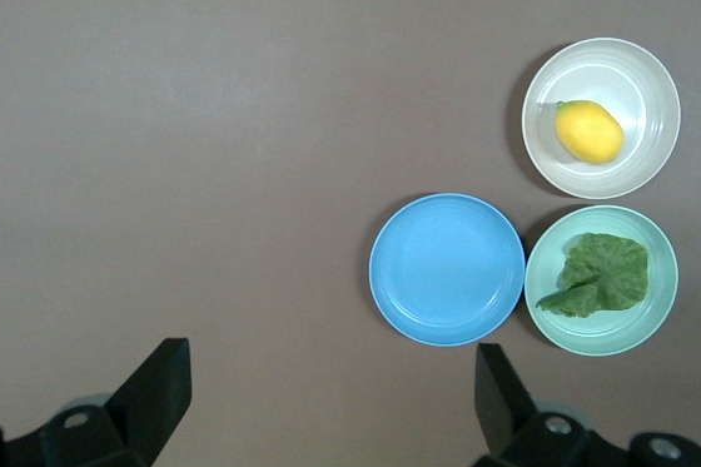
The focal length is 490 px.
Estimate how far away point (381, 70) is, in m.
0.61
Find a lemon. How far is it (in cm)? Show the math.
Position in the image: (590, 133)
Edge pixels: (556, 132), (622, 132)
Size in the image = 622 - 556 = 66 px
True size ≈ 7.3 cm
Depth = focal length × true size / size in the image = 490 × 7.3 / 66 = 54.2 cm
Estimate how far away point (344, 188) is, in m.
0.63
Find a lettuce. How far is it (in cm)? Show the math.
Position in the image: (603, 277)
Edge pixels: (591, 313), (596, 234)
Size in the image = √((596 - 591)² + (313 - 234)²) = 79 px
True size ≈ 10.4 cm
Depth = focal length × true size / size in the image = 490 × 10.4 / 79 = 64.5 cm
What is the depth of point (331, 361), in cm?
64.8
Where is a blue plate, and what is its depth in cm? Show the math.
Position in the image: (448, 256)
Edge pixels: (371, 262), (523, 277)
Size in the image = √((523 - 371)² + (277 - 262)²) = 153 px
True size ≈ 19.6 cm
Depth = focal length × true size / size in the image = 490 × 19.6 / 153 = 62.8 cm
